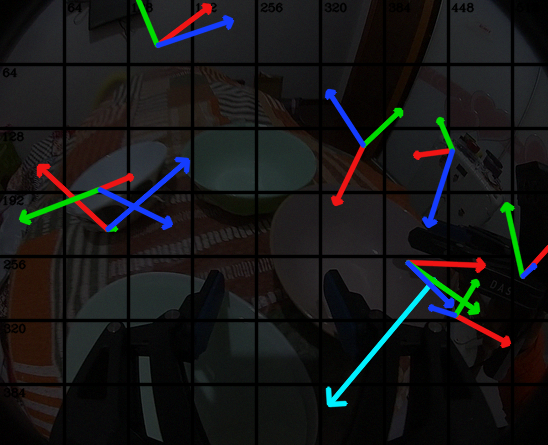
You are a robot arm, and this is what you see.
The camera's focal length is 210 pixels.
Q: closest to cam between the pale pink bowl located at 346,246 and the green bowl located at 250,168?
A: the pale pink bowl
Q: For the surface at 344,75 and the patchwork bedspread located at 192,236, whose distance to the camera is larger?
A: the surface at 344,75
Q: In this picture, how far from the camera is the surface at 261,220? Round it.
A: 0.21 m
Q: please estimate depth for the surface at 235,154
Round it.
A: 0.26 m
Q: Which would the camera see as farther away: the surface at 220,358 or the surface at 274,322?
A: the surface at 274,322
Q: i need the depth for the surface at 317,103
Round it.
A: 2.01 m
